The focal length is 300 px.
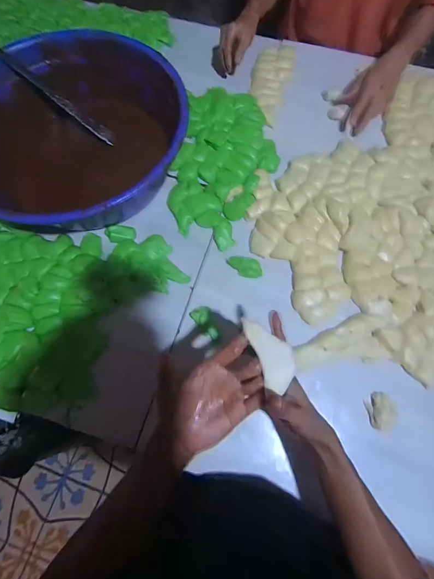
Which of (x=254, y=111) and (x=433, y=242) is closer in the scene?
(x=433, y=242)

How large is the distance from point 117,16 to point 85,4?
134mm

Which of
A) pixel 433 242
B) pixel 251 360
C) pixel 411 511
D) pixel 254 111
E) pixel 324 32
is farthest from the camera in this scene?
pixel 324 32

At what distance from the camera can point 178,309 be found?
22.42 inches

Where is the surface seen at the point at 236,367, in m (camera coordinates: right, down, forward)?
(0.024, 0.089, 0.373)

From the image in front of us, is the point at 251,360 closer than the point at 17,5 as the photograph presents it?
Yes

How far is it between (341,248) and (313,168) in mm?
187

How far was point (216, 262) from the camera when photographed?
1.928ft

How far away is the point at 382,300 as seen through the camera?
1.798ft

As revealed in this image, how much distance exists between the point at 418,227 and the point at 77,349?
671 mm

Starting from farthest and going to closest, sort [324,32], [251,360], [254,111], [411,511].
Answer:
[324,32], [254,111], [411,511], [251,360]

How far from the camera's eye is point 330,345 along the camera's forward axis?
0.543 meters

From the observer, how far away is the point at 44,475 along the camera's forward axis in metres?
1.318

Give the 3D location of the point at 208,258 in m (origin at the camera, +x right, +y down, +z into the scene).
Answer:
(-0.015, -0.064, 0.590)

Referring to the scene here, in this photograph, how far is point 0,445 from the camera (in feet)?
2.194

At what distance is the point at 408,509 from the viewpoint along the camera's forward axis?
49.7 centimetres

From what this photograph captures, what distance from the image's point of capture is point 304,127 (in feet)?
2.224

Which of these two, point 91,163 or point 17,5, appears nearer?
point 91,163

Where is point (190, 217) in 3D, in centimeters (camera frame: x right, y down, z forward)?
(-5.2, -14.9, 60.5)

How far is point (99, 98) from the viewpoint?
0.621 metres

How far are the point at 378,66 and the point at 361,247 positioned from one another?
1.347 feet

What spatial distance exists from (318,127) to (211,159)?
0.905 feet

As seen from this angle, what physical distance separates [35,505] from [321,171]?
1.570 meters
